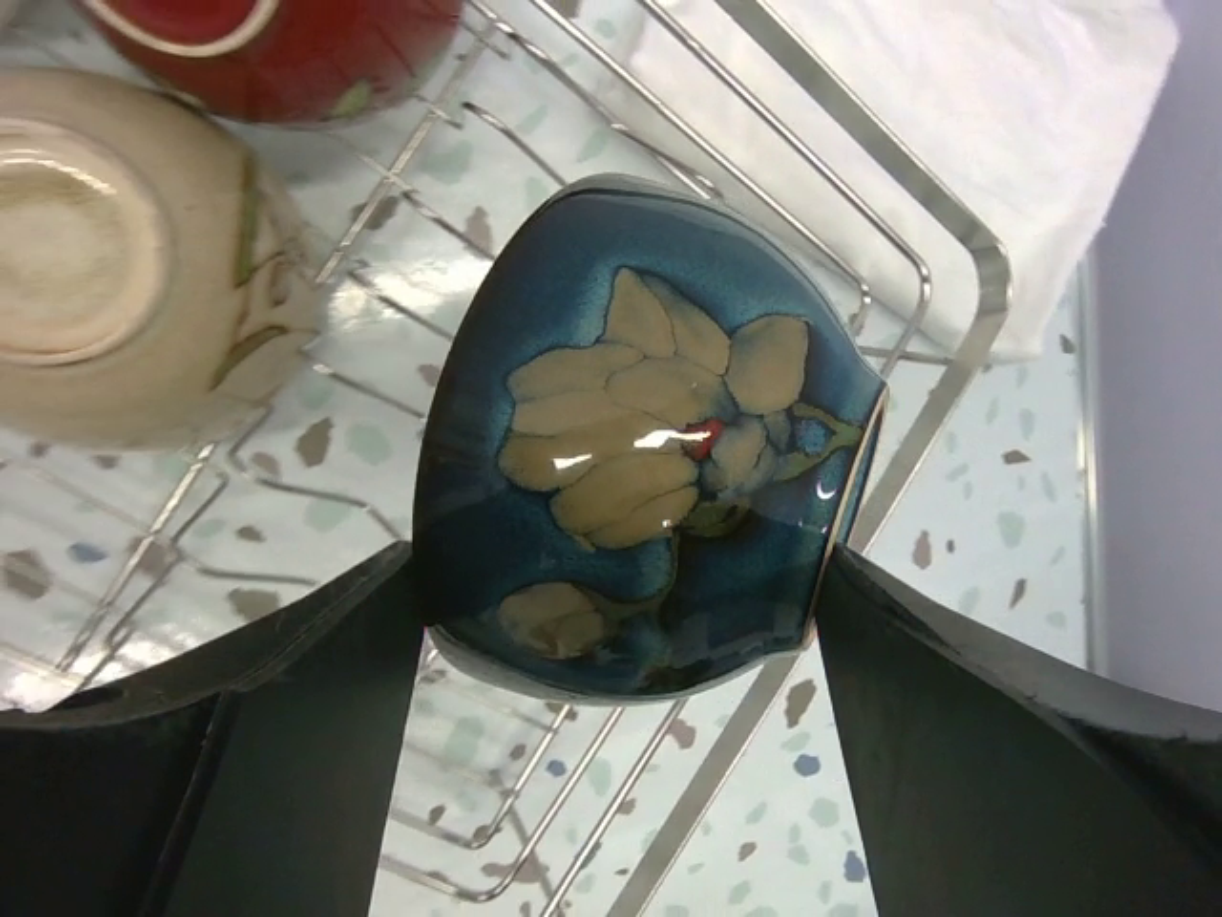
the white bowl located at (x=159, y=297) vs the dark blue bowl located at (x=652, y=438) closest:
the dark blue bowl
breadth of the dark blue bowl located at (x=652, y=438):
3 in
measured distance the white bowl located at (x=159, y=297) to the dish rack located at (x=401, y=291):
4 in
